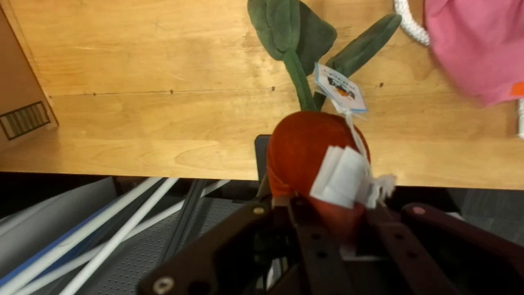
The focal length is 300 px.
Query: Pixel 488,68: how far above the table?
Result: Around 3.1 cm.
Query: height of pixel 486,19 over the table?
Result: Around 1.7 cm.
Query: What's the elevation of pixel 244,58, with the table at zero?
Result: Around 0.0 cm.
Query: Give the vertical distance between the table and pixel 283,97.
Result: Around 0.0 cm.
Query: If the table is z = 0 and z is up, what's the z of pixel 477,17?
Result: Around 1.6 cm.
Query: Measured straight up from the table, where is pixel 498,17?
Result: Around 1.8 cm.
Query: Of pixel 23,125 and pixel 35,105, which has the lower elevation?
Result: Pixel 35,105.
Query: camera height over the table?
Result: Around 39.9 cm.
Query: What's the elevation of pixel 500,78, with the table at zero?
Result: Around 3.4 cm.
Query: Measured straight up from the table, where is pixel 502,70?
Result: Around 3.6 cm.
